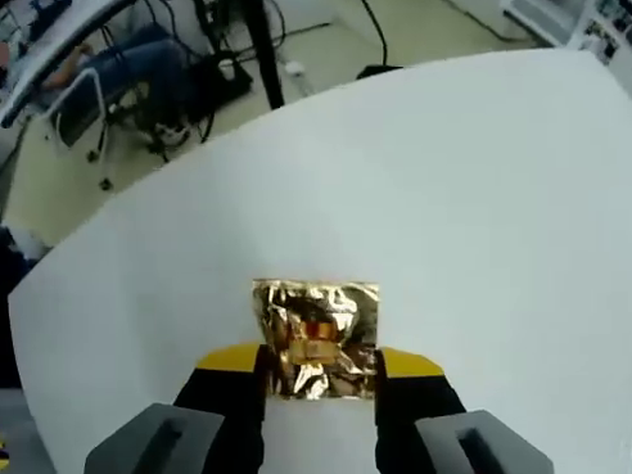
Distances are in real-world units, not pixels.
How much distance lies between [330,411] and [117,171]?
1.441 metres

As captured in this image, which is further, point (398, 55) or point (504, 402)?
point (398, 55)

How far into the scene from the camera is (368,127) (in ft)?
0.616

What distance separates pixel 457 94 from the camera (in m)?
0.198

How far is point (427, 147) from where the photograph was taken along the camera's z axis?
0.591 ft

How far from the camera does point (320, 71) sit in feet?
3.967

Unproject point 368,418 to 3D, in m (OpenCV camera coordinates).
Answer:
(0.029, 0.104, 0.129)

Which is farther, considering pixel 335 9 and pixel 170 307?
pixel 335 9

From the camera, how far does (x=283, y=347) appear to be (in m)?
0.115

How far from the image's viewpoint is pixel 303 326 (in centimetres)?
11.8

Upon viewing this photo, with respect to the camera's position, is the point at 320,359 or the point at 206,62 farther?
the point at 206,62

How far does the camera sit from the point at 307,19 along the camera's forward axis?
128.8cm

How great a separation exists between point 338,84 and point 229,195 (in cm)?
123.7

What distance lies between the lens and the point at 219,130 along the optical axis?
3.636 ft

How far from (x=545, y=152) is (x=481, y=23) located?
2380 millimetres

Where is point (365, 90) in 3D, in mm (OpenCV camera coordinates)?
(41, -122, 201)

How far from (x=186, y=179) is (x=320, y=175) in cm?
10.0
